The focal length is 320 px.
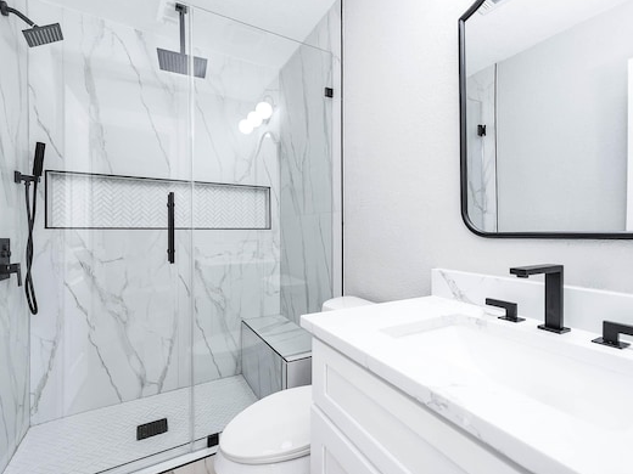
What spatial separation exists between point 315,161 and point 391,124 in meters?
0.70

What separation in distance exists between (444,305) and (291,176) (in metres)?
1.46

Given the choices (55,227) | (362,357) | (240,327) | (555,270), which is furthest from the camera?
(240,327)

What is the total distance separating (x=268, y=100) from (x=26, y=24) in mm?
1254

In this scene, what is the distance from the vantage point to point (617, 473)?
0.94ft

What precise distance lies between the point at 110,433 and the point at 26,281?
87cm

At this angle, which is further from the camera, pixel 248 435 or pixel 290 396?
pixel 290 396

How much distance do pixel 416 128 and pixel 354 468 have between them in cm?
113

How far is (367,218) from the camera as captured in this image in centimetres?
160

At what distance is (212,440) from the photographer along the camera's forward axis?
157 centimetres

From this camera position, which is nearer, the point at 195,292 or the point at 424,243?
the point at 424,243

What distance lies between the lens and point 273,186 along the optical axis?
7.28 feet

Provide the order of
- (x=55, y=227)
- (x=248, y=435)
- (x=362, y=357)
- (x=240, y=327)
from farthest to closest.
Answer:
(x=240, y=327) → (x=55, y=227) → (x=248, y=435) → (x=362, y=357)

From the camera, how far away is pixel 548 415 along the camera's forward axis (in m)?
0.39

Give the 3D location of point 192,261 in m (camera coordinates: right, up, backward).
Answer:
(-0.74, -0.15, -1.96)

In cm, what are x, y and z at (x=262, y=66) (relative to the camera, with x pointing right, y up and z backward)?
(-36, 114, -215)

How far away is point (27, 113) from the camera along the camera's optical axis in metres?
1.69

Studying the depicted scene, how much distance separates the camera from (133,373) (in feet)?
6.23

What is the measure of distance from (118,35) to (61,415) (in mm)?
2111

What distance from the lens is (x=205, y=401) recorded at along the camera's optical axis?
1.84m

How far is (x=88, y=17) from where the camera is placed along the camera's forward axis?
1781 mm

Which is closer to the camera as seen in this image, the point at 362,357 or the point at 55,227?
the point at 362,357

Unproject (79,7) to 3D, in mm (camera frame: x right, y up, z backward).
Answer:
(-1259, 1224, -1737)
